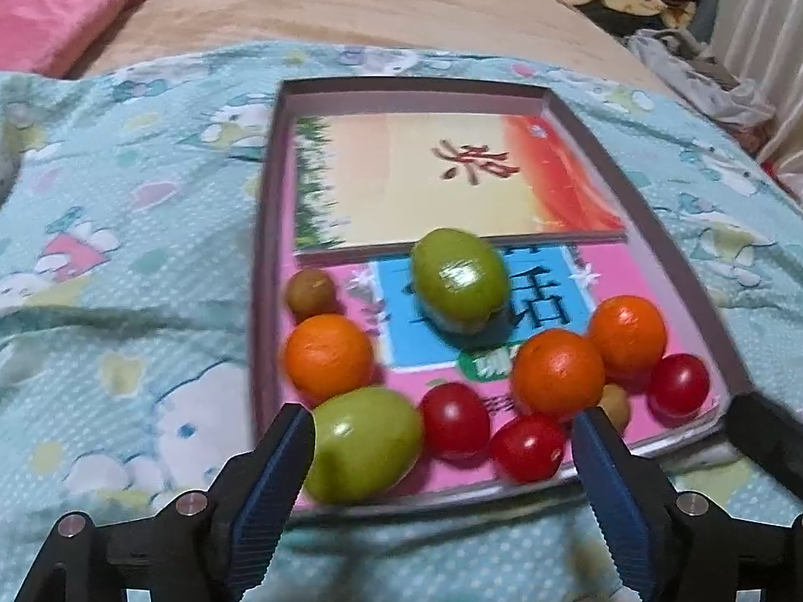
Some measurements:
Test: the orange located at column 556, row 380 width greater than 0.017 m?
Answer:
yes
How much distance separates the camera from the orange located at column 556, row 380 (meters)? Use a full sentence.
Answer:
Seen from the camera, the orange located at column 556, row 380 lies at a depth of 0.169 m.
